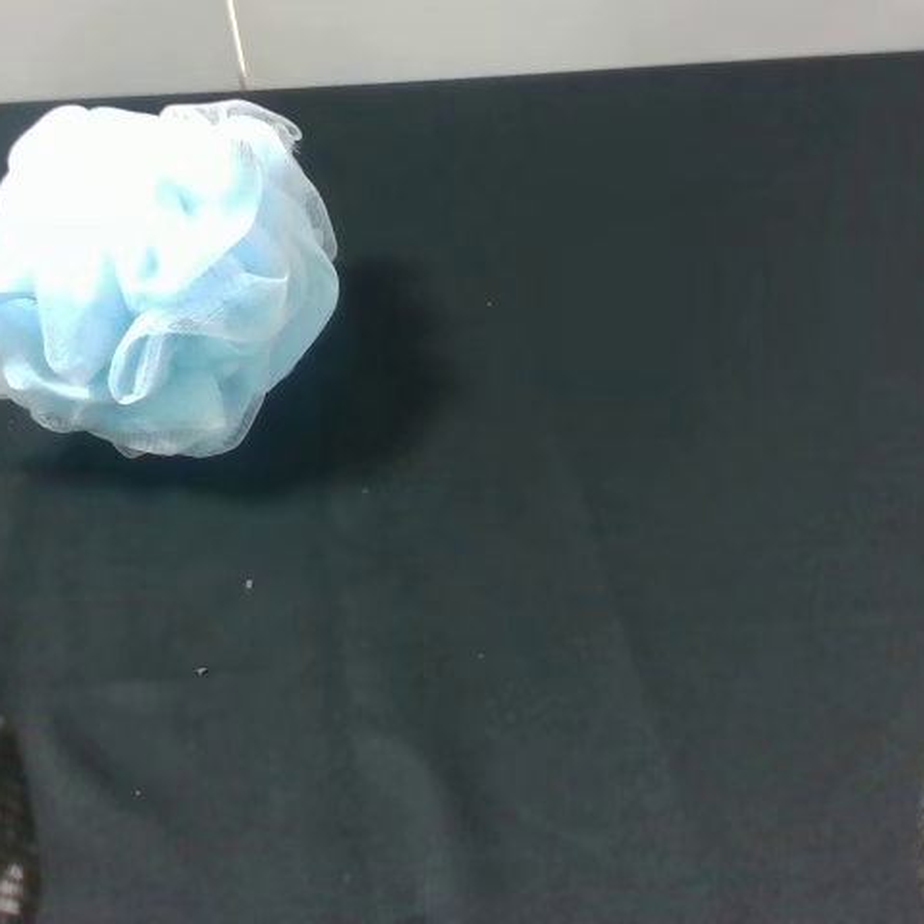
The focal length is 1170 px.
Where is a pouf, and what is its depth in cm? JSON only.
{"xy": [145, 276], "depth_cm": 41.0}
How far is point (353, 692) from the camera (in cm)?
40.1
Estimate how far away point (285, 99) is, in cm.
62.8
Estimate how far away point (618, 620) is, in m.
0.42
